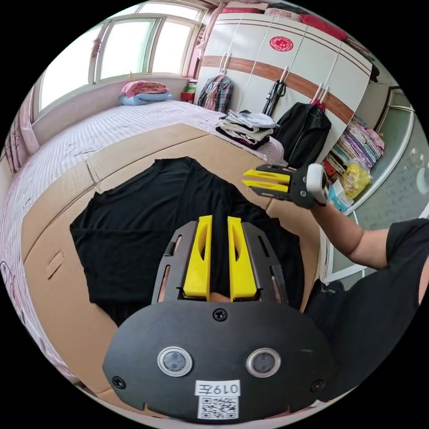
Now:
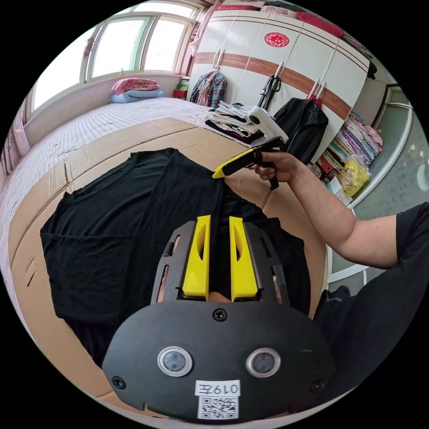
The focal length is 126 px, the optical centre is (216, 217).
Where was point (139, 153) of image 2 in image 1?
[162, 160]
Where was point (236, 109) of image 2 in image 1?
[244, 118]
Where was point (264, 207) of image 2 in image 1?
[267, 209]
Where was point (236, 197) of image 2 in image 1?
[244, 200]
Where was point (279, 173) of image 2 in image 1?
moved
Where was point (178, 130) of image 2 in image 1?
[192, 138]
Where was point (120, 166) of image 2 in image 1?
[147, 170]
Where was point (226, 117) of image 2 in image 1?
[235, 126]
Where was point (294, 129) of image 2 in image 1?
[298, 133]
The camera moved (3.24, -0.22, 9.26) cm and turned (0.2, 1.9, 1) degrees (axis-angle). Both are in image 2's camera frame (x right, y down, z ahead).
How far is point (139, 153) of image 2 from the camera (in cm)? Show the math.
Same point in image 1: (162, 160)
Lens distortion: too large to triangulate
Depth by eye ≈ 36.8 cm
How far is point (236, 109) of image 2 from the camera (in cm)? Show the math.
Same point in image 1: (244, 118)
Lens distortion: too large to triangulate
Depth by eye ≈ 57.5 cm
